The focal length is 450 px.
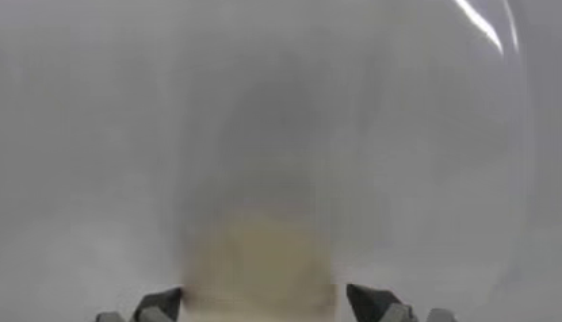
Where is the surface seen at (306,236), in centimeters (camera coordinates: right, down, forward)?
(1.3, 4.1, 24.1)

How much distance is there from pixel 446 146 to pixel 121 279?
18.9 centimetres

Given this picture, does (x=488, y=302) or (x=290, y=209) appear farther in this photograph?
(x=488, y=302)

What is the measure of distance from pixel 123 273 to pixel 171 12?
13.0 cm

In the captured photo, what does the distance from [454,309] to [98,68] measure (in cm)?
23.8

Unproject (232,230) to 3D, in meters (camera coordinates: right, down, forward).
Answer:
(-0.026, 0.036, 0.229)

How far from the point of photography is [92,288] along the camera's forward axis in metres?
0.21

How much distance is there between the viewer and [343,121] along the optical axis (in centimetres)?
24.3

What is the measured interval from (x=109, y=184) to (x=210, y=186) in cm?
5.0

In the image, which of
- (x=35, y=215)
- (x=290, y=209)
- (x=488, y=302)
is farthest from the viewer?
(x=488, y=302)

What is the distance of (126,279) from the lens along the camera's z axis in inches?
8.52

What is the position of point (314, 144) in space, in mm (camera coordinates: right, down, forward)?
(17, -9, 240)

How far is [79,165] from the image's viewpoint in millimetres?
208

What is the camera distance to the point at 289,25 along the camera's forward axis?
23.2 centimetres

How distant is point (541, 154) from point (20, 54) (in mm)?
291

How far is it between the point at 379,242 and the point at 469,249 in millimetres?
56

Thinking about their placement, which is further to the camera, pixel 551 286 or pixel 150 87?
pixel 551 286

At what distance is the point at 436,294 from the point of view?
0.860ft

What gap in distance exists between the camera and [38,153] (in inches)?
7.94

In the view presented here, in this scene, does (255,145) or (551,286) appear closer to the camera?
(255,145)

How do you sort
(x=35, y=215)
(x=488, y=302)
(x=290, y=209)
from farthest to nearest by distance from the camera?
(x=488, y=302) > (x=290, y=209) > (x=35, y=215)

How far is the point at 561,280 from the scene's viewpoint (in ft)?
0.95

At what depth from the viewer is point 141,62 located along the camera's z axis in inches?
8.41
